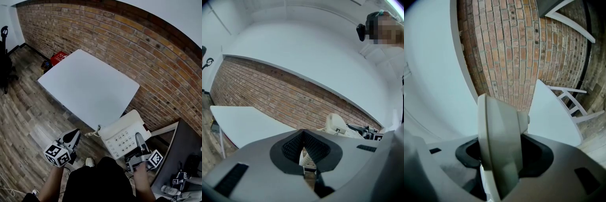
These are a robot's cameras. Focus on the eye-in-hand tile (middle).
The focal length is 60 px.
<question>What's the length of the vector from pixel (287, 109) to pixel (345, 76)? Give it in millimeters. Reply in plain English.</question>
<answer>Estimated: 938 mm.</answer>
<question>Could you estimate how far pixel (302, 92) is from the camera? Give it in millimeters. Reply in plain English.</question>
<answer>Maybe 808 mm.</answer>
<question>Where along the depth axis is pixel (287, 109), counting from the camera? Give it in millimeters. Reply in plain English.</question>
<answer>774 mm.</answer>
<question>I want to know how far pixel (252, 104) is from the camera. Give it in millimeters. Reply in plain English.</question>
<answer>733 mm, roughly.</answer>
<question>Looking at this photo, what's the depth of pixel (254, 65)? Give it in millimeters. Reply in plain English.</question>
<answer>779 mm, roughly.</answer>
